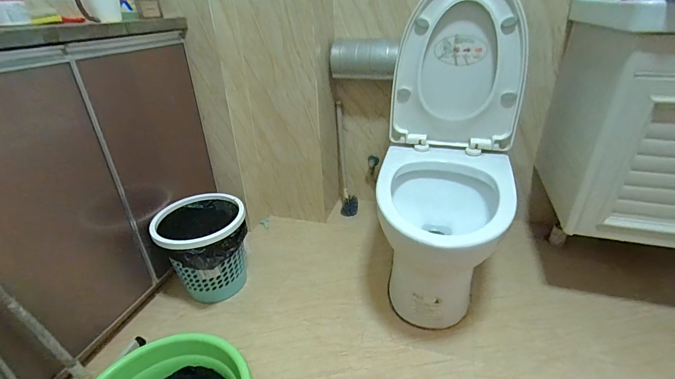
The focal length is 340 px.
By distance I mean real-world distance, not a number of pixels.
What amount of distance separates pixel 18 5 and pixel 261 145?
737 millimetres

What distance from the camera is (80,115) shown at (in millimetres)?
788

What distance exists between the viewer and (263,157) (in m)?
1.33

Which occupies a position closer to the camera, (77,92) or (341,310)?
(77,92)

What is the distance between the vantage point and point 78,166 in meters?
0.80

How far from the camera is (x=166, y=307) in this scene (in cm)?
108.3

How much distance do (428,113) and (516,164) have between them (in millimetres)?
511

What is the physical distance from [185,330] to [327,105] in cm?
88.5

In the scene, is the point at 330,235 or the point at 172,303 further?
the point at 330,235

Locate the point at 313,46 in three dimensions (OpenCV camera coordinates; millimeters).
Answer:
(-76, -459, 1093)

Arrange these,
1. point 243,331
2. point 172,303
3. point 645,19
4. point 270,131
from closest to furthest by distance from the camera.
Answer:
point 645,19 < point 243,331 < point 172,303 < point 270,131

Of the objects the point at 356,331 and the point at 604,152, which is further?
the point at 356,331

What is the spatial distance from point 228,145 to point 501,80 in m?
0.89

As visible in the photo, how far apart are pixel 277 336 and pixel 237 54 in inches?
35.69

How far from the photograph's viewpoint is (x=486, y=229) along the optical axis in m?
0.77

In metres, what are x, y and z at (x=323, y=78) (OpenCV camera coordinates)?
(-0.048, -0.390, 1.202)

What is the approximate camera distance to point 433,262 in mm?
910

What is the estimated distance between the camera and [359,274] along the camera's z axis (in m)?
1.11

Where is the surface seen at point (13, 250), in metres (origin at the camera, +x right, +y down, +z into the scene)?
(-0.655, 0.124, 0.689)

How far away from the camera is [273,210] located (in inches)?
56.30

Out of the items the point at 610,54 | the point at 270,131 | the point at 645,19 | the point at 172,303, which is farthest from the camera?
the point at 270,131

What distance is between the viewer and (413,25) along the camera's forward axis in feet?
3.01

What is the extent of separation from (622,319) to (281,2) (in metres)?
1.34
